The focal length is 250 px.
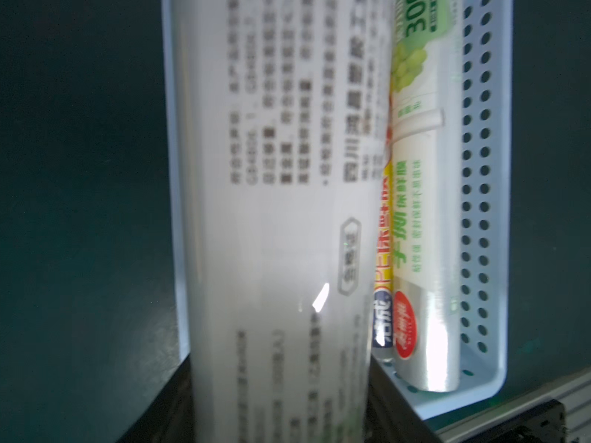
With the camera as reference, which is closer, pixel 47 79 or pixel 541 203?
pixel 47 79

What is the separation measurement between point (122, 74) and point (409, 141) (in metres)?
0.231

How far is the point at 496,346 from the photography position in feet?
0.739

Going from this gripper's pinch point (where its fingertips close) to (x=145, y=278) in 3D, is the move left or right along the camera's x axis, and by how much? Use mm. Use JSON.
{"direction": "left", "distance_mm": 121}

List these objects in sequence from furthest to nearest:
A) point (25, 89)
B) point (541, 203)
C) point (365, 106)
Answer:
point (541, 203)
point (25, 89)
point (365, 106)

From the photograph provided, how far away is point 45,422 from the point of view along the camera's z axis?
0.615ft

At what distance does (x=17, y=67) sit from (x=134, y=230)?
13.5 cm

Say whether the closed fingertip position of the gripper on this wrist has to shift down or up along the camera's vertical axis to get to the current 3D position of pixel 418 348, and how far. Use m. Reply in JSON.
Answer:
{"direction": "down", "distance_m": 0.045}

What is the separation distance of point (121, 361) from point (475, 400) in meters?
0.300

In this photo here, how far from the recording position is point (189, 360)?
8.1 cm

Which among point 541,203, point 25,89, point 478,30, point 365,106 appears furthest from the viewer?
point 541,203

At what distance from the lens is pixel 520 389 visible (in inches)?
14.53

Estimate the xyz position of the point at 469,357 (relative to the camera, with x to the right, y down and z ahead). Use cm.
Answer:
(16.1, 11.8, 24.6)

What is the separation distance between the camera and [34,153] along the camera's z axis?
0.566 feet

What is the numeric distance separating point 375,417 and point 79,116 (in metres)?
0.252

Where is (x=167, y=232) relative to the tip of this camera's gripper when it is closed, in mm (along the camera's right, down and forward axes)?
(-104, -39, 110)

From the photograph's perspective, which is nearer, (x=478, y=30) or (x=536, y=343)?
(x=478, y=30)

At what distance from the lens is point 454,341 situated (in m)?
0.205

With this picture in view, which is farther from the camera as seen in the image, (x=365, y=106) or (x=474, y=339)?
(x=474, y=339)

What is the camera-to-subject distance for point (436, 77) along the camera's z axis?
0.185 metres

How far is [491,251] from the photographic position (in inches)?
8.73

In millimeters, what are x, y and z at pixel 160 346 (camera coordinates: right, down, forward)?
(-118, 101, 212)

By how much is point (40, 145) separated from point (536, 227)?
549 mm

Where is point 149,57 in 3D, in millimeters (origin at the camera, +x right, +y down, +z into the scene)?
(-120, -126, 193)

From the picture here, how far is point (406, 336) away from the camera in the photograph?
0.211m

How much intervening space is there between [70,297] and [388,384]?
233mm

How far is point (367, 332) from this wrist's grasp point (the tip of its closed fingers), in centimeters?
4.0
